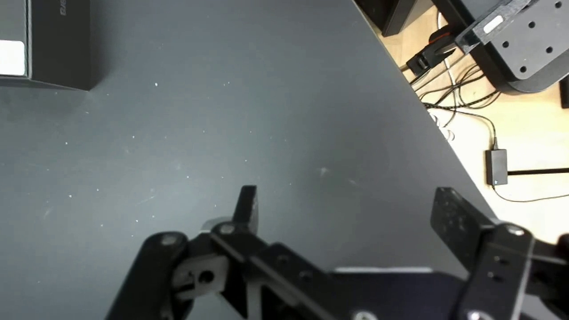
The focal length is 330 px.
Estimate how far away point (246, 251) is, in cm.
9.8
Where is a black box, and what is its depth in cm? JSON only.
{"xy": [44, 25], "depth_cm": 27.7}
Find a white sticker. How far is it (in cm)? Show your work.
Location: (12, 48)
Edges: (12, 41), (12, 75)
Size in pixels = 75 - 41 = 34 px
Physical size ≈ 2.7 cm
Distance = focal length * physical size / size in pixels = 330 * 2.7 / 34 = 26.2 cm
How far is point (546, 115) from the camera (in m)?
1.127
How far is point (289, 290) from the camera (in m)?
0.080
